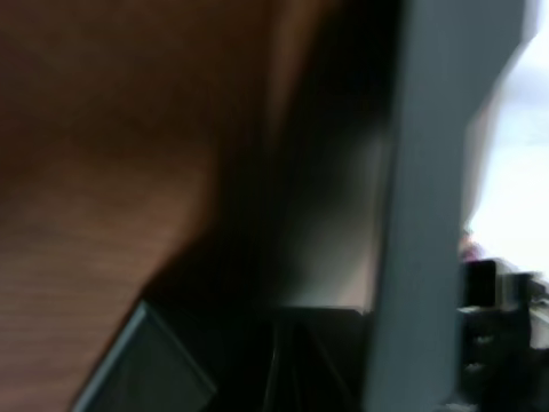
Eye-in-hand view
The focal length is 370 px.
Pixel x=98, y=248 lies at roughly 101 mm from the camera.
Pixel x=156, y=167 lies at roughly 101 mm from the camera.
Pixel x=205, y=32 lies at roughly 91 mm from the camera.
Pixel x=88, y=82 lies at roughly 77 mm from the camera.
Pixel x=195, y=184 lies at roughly 116 mm from the camera.
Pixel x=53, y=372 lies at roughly 113 mm from the camera.
